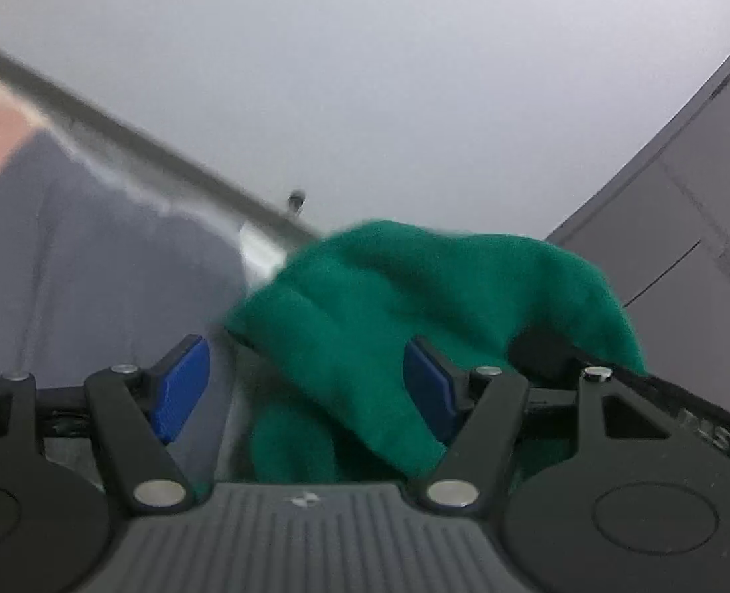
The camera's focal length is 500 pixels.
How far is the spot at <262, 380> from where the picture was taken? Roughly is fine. 28 centimeters
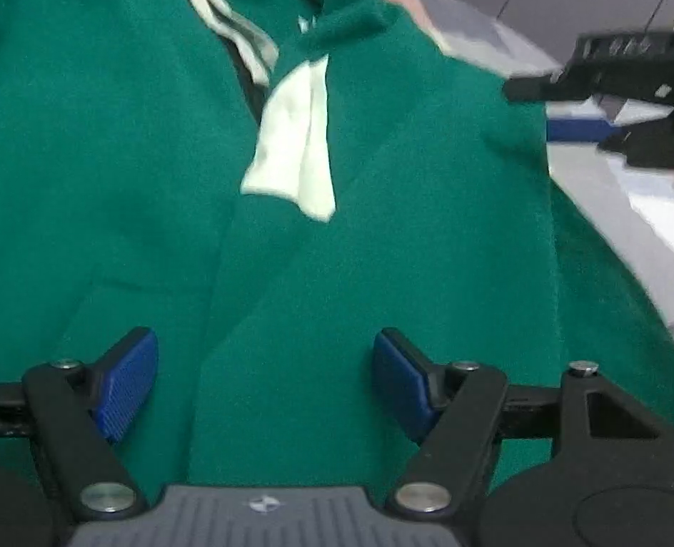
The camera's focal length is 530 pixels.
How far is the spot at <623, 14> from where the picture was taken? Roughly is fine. 117 centimeters
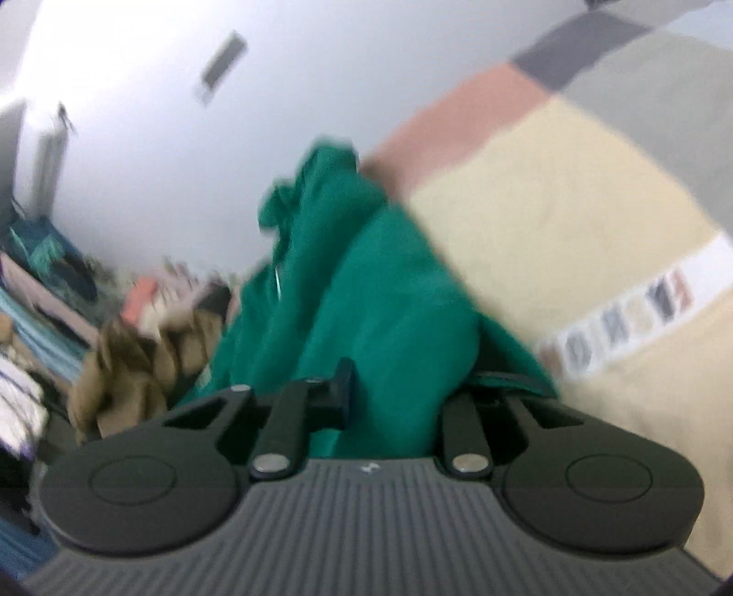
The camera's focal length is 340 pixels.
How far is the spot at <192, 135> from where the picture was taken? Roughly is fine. 128 centimeters
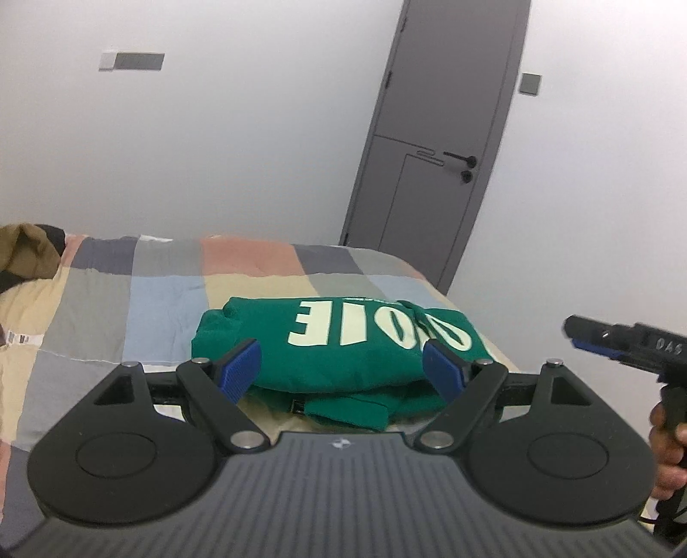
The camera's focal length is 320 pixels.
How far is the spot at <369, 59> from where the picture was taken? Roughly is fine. 164 centimeters
